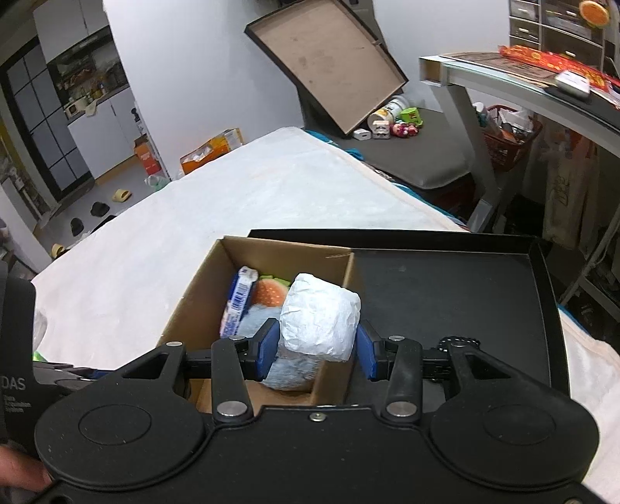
Between the white paper roll at (320,316) and the desk at (504,78), the one that lies farther from the camera is the desk.
distance from the white paper roll at (320,316) to the leaning lid at (329,66) is roughly 732 mm
Looking at the surface at (443,309) and the leaning lid at (329,66), the camera sits closer to the surface at (443,309).
The camera's distance to the surface at (381,112) is greater than its distance to the box at (194,306) by 417 mm.
For the surface at (97,263) versus the surface at (284,47), the deeper object is the surface at (284,47).
In this image, the depth of the surface at (261,140) is roughly 687 mm.
Of the surface at (322,303) and the surface at (154,67), the one sitting further away is the surface at (154,67).
The straight-line distance between the box at (194,306) and the desk at (504,78) is 403 mm.
